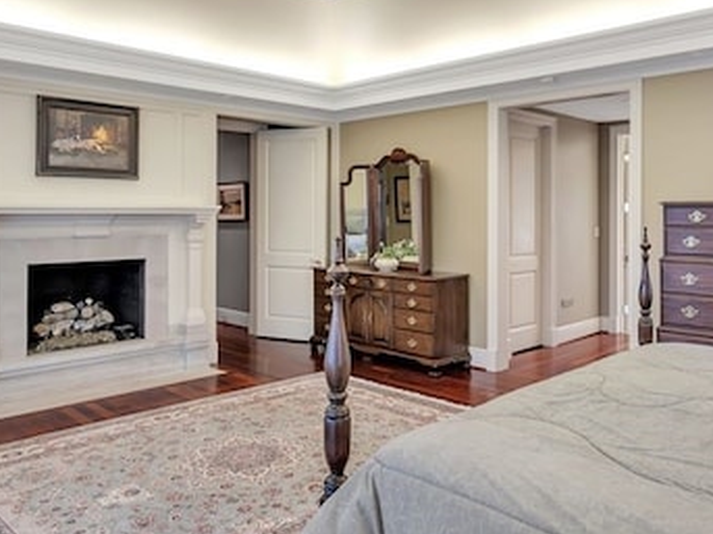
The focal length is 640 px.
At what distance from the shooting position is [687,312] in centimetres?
359

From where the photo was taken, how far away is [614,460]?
59.1 inches

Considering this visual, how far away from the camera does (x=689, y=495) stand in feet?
4.27

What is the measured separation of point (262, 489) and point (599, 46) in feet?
11.0

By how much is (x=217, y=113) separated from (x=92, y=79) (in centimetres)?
113

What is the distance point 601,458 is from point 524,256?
14.7ft

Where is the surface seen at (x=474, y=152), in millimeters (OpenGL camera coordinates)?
(1035, 995, -5435)

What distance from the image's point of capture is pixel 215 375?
5434 mm

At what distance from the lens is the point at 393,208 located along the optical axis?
6.04 m

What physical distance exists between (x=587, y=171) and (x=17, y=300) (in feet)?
17.4

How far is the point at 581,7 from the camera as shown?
429 cm

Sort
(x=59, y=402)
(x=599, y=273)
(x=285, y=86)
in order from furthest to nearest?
(x=599, y=273)
(x=285, y=86)
(x=59, y=402)

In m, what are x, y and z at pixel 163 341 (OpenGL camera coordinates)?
(-1.57, -0.60, -5.57)

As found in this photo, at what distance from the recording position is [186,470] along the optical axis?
344cm

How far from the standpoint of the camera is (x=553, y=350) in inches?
240

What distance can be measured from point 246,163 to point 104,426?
4.03 m

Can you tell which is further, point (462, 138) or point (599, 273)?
point (599, 273)

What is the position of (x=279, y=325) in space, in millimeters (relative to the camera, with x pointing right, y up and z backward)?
(-770, -584, -6890)

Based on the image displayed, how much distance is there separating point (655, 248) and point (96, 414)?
3896 mm

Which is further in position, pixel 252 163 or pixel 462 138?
pixel 252 163

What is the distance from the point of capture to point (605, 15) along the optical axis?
13.8 ft

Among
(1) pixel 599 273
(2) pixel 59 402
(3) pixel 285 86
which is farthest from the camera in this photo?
(1) pixel 599 273
